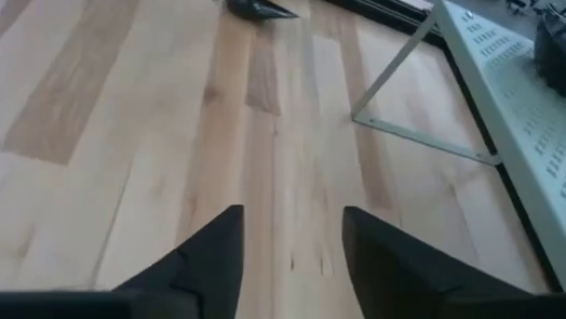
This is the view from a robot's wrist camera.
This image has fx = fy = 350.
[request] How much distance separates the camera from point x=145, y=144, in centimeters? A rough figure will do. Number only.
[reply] 28
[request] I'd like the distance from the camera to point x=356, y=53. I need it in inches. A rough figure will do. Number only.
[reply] 20
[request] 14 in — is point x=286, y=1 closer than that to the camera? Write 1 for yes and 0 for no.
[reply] 0
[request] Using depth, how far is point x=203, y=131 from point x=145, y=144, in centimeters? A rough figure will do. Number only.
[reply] 5
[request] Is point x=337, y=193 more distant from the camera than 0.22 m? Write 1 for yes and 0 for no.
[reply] 1
